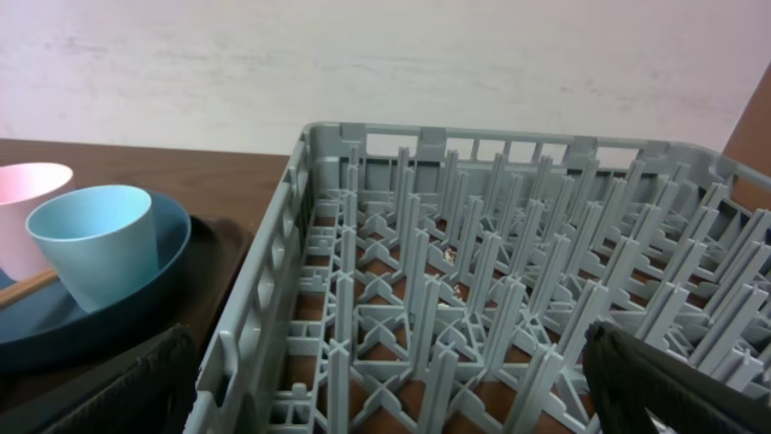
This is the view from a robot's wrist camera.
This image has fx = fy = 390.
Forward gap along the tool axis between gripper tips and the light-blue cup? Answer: 16.1 cm.
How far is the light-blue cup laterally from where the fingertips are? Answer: 19.4 cm to the left.
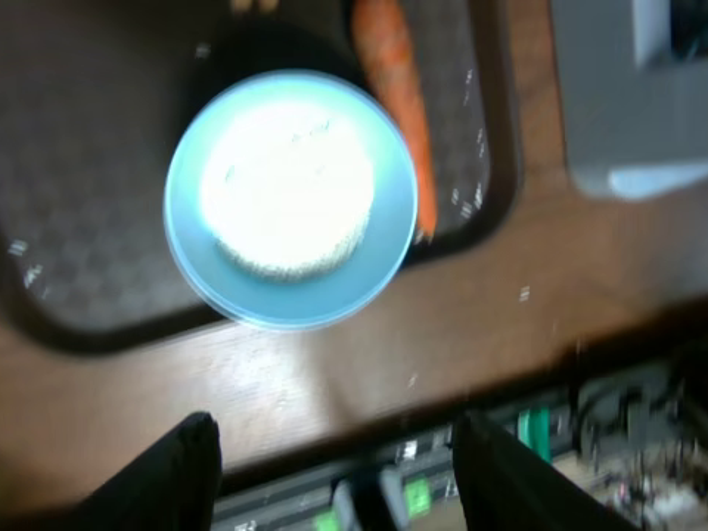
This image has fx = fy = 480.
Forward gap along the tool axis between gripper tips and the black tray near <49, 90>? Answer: 17.7 cm.
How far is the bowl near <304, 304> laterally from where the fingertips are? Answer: 1.5 cm to the left.
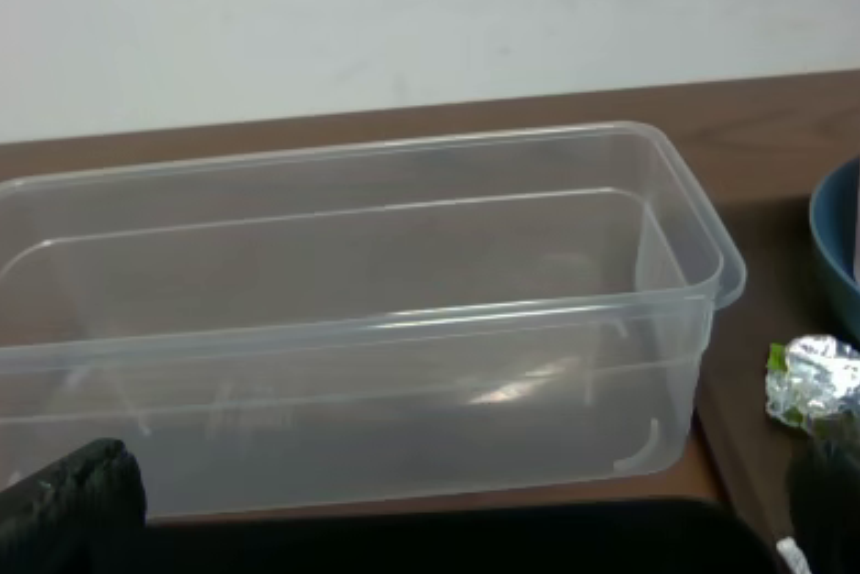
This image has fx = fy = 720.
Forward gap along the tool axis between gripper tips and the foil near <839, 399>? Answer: 15.4 cm.
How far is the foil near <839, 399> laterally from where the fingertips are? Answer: 15.2 cm to the right.
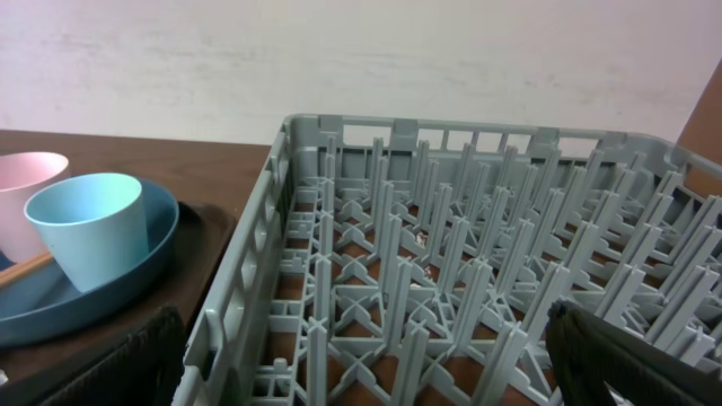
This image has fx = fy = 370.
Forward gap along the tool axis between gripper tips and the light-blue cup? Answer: 15.8 cm.
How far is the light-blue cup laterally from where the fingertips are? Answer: 19.4 cm to the left.
